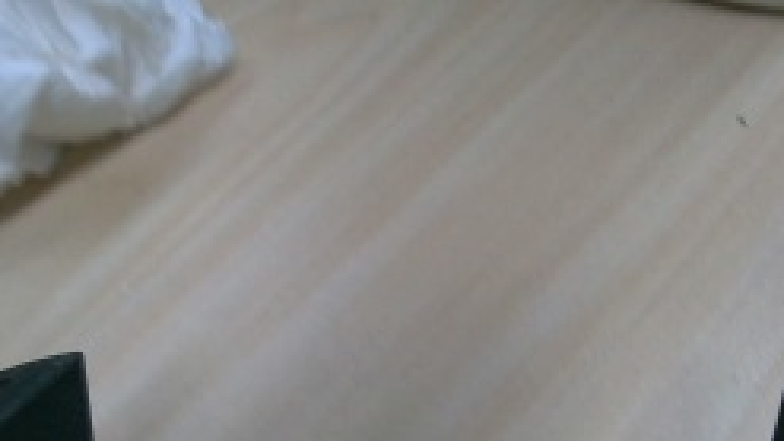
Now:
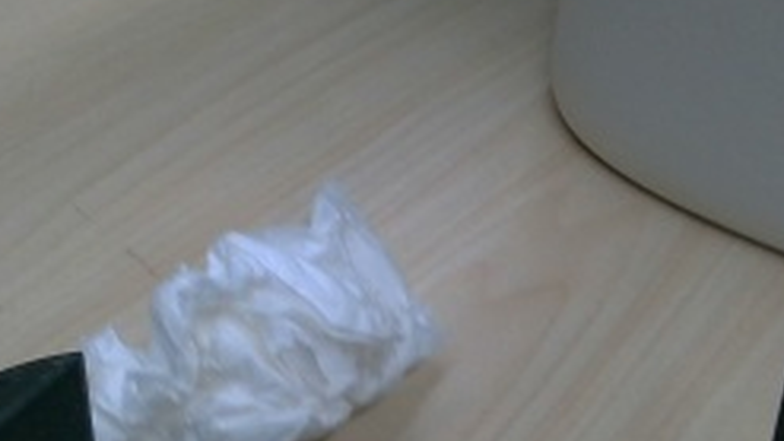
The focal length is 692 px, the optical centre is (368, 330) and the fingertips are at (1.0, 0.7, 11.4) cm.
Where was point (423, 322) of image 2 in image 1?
[210, 27]
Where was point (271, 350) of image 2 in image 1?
out of view
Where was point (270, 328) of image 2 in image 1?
out of view
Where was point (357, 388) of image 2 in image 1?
[118, 65]
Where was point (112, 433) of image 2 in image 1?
out of view
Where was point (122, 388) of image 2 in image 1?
out of view
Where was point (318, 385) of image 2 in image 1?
[69, 51]
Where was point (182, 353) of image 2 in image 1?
out of view
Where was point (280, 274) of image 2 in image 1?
out of view
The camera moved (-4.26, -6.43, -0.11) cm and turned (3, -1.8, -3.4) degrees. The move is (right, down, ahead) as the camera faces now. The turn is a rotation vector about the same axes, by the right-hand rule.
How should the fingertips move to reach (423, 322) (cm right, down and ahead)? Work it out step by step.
Same point in image 1: (210, 27)
Lens distortion: small
Without the rotation = (210, 27) rotated by (-3, 1.8, 3.4) degrees = (252, 63)
Parallax in y = 63 − 322 = -259 px
Pixels from centre = 63 − 330 = -267 px
Depth = (focal length × move down − pixels from centre × move ahead) / parallax = (692 × (-6.43) − (-267) × (-0.11)) / (-259) = (-4449.56 − 29.37) / (-259) = -4478.93 / (-259) = 17.3 cm
Right of the camera = (x − centre x) × depth / focal length = (423 − 368) × 17.3 / 692 = 1.4 cm
Down from the camera = (y − centre y) × depth / focal length = (322 − 330) × 17.3 / 692 = -0.2 cm
From the fingertips = (right, down, depth) − fingertips = (1.4, -0.2, 17.3) − (1.0, 0.7, 11.4) = (0.4, -0.9, 5.9) cm
Between the fingers? no
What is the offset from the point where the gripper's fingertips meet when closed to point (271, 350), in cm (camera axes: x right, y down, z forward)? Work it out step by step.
Same point in image 1: out of view, so can't triangulate
Estimated depth ≈ 13.6 cm
Right of the camera = (x − centre x) × depth / focal length = (271 − 368) × 13.6 / 692 = -1.9 cm
Down from the camera = (y − centre y) × depth / focal length = (350 − 330) × 13.6 / 692 = 0.4 cm
From the fingertips = (right, down, depth) − fingertips = (-1.9, 0.4, 13.6) − (1.0, 0.7, 11.4) = (-2.9, -0.3, 2.2) cm
Between the fingers? no
